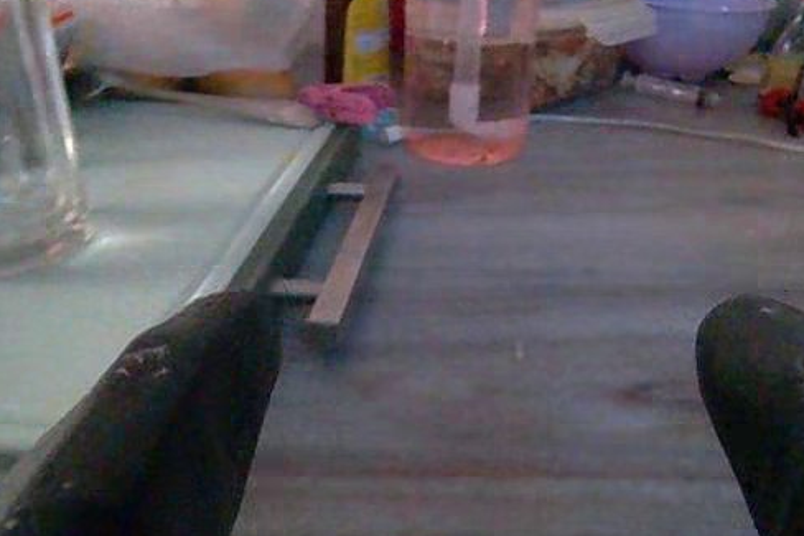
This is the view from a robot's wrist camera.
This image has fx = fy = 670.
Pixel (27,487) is 100 mm above the table.
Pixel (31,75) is 82 mm above the table.
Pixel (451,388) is 0 mm above the table.
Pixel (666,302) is 0 mm above the table.
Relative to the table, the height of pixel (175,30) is 58 mm.
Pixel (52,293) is 19 mm above the table.
